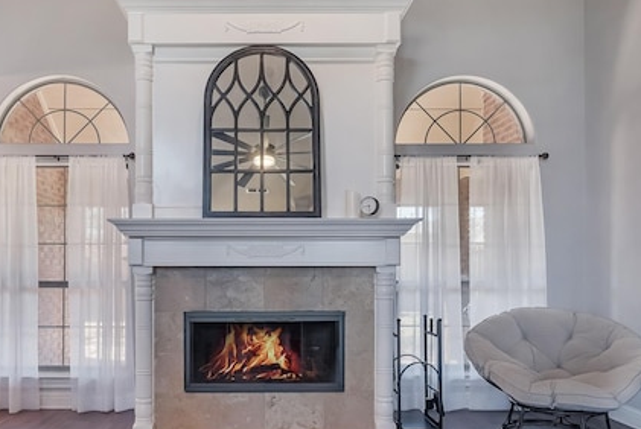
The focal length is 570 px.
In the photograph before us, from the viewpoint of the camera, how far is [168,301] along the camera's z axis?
3985mm

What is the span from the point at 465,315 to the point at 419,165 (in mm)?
1315

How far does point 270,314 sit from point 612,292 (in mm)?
2722

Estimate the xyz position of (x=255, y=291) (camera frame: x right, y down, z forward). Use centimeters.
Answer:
(-47, 55, 406)

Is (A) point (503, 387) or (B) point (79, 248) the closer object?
(A) point (503, 387)

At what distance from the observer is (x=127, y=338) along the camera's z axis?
4.53 meters

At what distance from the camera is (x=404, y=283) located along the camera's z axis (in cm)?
476

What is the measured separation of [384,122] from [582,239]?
213 centimetres

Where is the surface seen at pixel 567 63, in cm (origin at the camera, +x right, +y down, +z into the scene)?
(207, -127, 512)

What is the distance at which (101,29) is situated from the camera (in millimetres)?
4764

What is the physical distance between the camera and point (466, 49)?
198 inches

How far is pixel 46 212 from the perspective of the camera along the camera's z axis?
15.6 feet

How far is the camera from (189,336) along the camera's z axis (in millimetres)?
3988

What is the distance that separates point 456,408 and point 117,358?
2.78 metres

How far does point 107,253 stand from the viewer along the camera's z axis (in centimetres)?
456

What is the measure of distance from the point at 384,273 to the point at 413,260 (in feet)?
2.67

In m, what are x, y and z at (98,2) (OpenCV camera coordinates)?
(-1.87, -1.79, 4.77)

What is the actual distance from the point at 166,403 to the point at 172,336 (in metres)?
0.47

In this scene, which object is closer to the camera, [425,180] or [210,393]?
[210,393]

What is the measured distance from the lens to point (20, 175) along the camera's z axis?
15.1ft

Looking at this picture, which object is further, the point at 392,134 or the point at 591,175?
the point at 591,175
